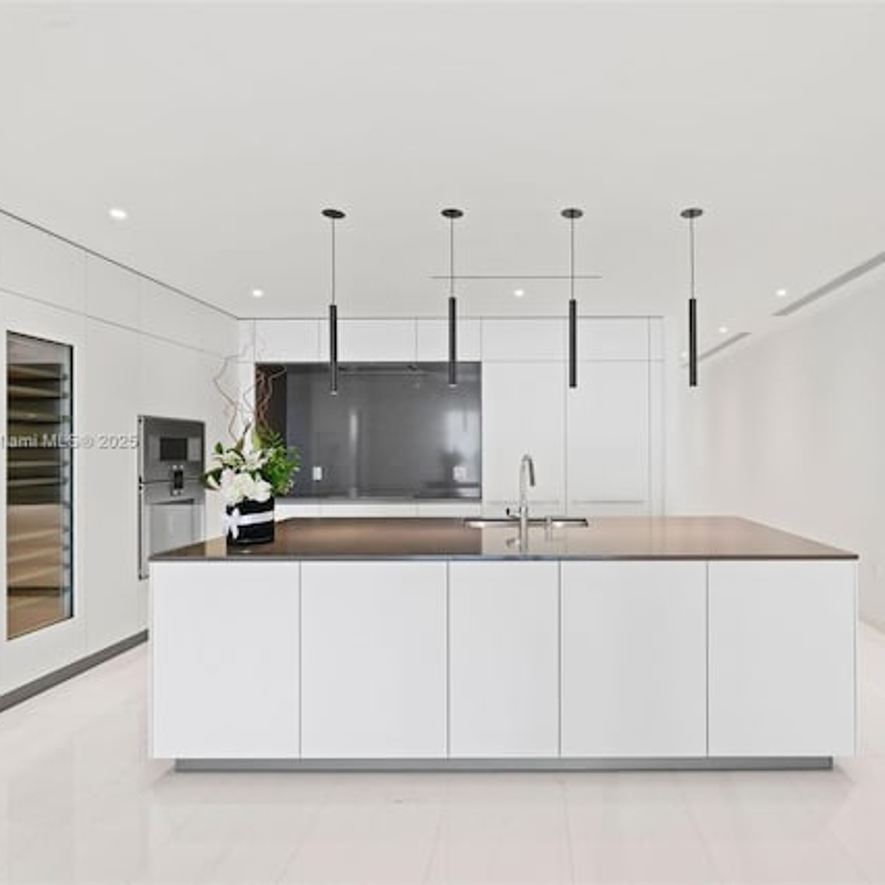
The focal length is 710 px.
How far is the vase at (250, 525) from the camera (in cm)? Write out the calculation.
Opposite edges: (226, 523), (275, 523)
True size: about 21.1 cm
Size in the image = 275 - 226 = 49 px
Distance from the camera = focal length * true size / size in the image = 710 * 21.1 / 49 = 305.7 cm
